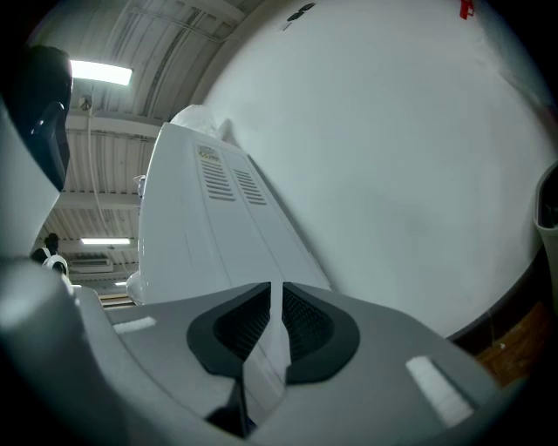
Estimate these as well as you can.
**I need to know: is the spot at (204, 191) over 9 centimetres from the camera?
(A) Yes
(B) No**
A

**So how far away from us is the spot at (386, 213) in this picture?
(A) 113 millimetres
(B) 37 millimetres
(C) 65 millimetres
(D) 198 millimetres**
D

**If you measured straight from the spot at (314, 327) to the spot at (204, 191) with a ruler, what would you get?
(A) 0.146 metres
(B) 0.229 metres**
B

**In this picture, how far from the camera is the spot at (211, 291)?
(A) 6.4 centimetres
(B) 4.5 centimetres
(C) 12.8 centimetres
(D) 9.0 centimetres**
C

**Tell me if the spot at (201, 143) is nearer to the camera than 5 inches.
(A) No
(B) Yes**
A

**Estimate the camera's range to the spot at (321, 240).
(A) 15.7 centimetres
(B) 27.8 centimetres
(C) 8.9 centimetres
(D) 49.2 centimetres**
B

